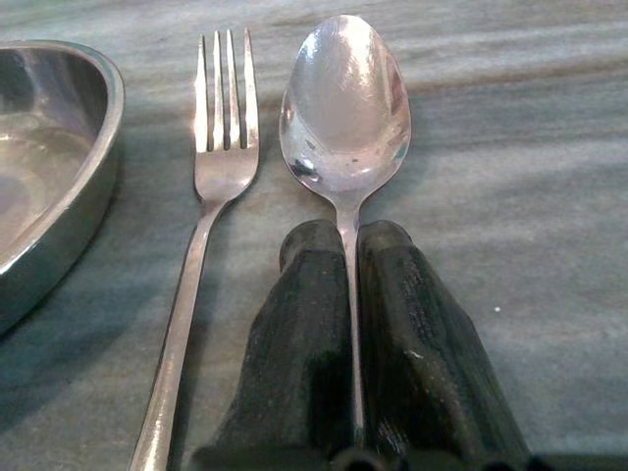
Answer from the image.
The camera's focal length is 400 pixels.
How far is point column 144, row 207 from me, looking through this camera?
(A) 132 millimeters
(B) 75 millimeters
A
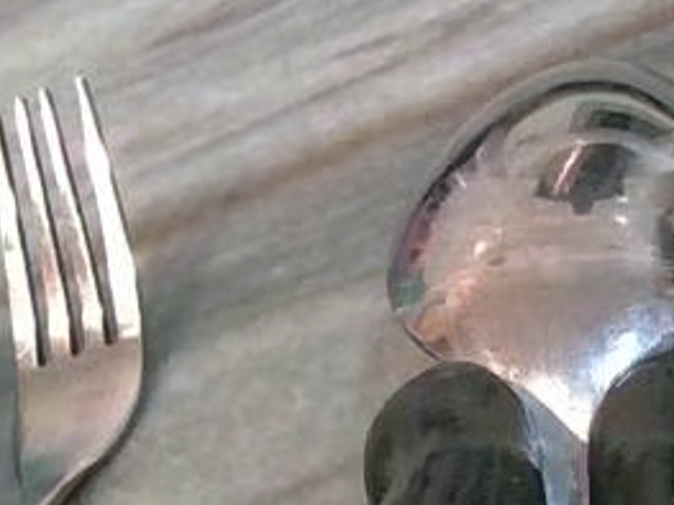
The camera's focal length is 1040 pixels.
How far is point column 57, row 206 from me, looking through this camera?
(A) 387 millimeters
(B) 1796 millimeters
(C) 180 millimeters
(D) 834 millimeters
C
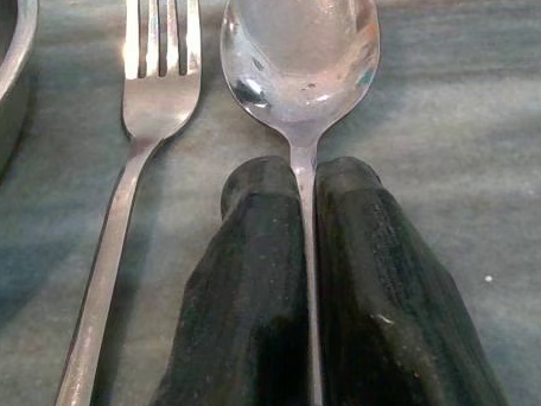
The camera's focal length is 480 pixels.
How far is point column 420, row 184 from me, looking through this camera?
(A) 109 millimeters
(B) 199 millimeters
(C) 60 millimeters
A
